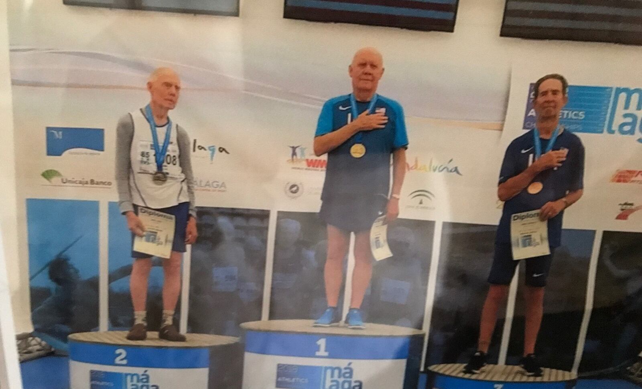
<question>So how far away from us is the man wearing navy blue shirt at [531, 190] in this picture?
(A) 3.86 m
(B) 8.04 m</question>
<answer>A</answer>
<question>How far away from the viewer does the navy blue t-shirt at [547, 177] sit?
(A) 2.46 m
(B) 3.85 m</question>
<answer>B</answer>
<question>the depth at the gray long-sleeve shirt at [127, 162]?
(A) 2.21 m
(B) 3.79 m
(C) 11.15 m
(D) 6.50 m</question>
<answer>B</answer>
<question>Depth to the wooden podium top at [328, 330], please.
(A) 1.00 m
(B) 4.04 m
(C) 8.12 m
(D) 2.00 m</question>
<answer>B</answer>
<question>Checking: how far is the blue medal ribbon at [155, 139] from my camera right now?
(A) 38.08 m
(B) 17.62 m
(C) 8.15 m
(D) 3.77 m</question>
<answer>D</answer>
<question>Judge whether the point at [341, 245] lies more than 5.4 m away from the camera.
(A) Yes
(B) No</question>
<answer>B</answer>
<question>What's the camera depth reading for the point at [620, 13]?
(A) 0.94 m
(B) 3.63 m
(C) 0.48 m
(D) 1.84 m</question>
<answer>B</answer>
<question>Camera-to-point at [56, 314] range?
(A) 4.01 m
(B) 2.10 m</question>
<answer>A</answer>
